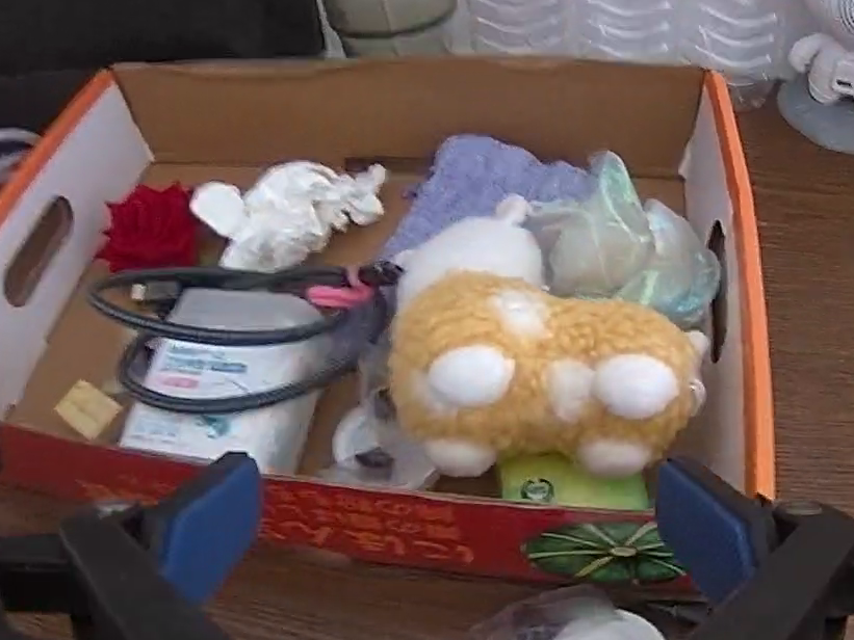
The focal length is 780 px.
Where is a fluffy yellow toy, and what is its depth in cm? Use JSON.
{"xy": [500, 367], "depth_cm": 23.0}
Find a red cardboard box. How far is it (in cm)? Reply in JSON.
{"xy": [3, 334], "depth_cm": 31.9}
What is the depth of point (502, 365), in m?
0.23
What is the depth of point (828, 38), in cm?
39.1
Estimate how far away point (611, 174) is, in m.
0.29
